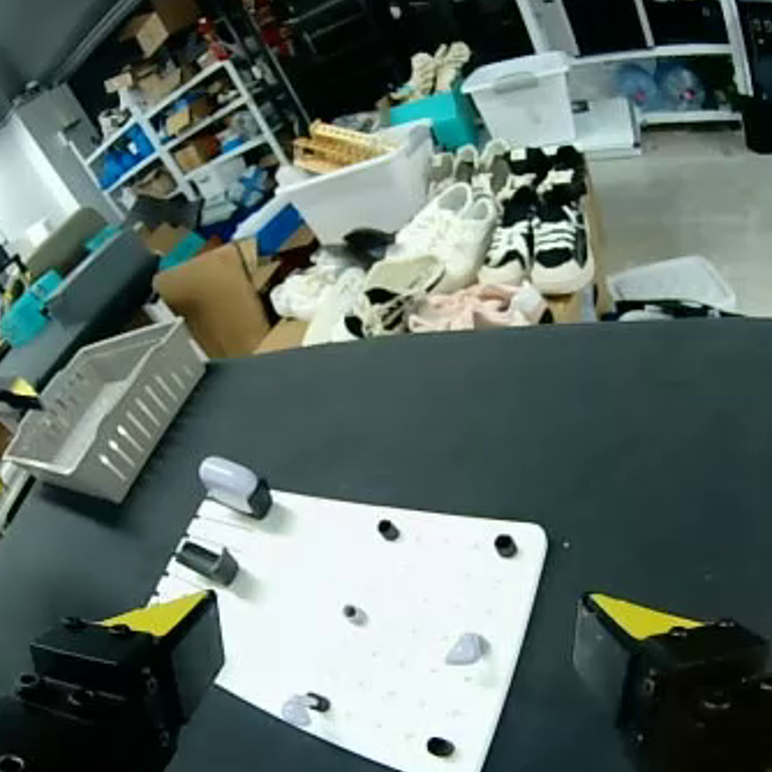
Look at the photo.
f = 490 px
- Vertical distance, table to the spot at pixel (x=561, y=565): 0.0 cm
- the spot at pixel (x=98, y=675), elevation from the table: 21.9 cm
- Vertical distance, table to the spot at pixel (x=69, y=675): 22.1 cm
